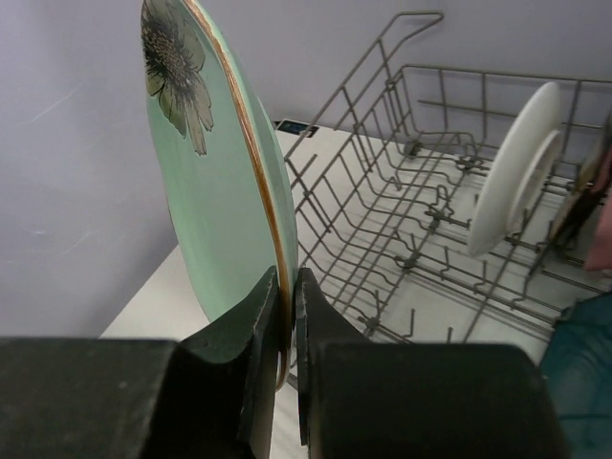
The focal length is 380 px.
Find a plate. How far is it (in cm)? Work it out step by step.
Position in the image: (530, 147)
Edge pixels: (478, 256), (559, 88)
Span in the image = √((559 − 478)² + (256 − 88)²) = 187 px
Real span ≈ 18.4 cm
Distance from the camera = focal length × real span ÷ span in the image = 380 × 18.4 ÷ 187 = 37.4 cm
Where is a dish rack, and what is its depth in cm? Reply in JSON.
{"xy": [387, 181], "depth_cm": 64.7}
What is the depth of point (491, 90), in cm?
50.8
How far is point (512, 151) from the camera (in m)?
0.34
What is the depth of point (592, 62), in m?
0.41
